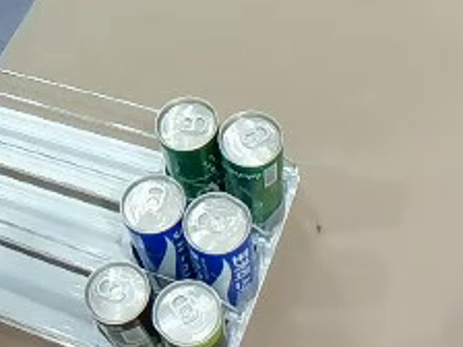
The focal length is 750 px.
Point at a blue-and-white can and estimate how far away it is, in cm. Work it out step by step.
Pixel: (153, 199)
Edge pixels: (129, 231), (181, 225)
Size in pixels = sqrt((181 - 129)^2 + (231 - 225)^2) = 52 px
Physical size ≈ 3.9 cm
Depth = focal length * physical size / size in pixels = 750 * 3.9 / 52 = 56.2 cm
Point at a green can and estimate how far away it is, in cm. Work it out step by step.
Pixel: (251, 137)
Edge pixels: (224, 169), (282, 169)
Size in pixels = 282 - 224 = 58 px
Physical size ≈ 4.6 cm
Depth = focal length * physical size / size in pixels = 750 * 4.6 / 58 = 59.5 cm
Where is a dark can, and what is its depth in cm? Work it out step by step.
Pixel: (116, 292)
Edge pixels: (94, 317), (147, 308)
Size in pixels = sqrt((147 - 94)^2 + (317 - 308)^2) = 54 px
Physical size ≈ 4.1 cm
Depth = focal length * physical size / size in pixels = 750 * 4.1 / 54 = 56.9 cm
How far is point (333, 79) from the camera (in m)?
0.764
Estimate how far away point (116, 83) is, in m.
0.801
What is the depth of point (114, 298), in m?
0.555
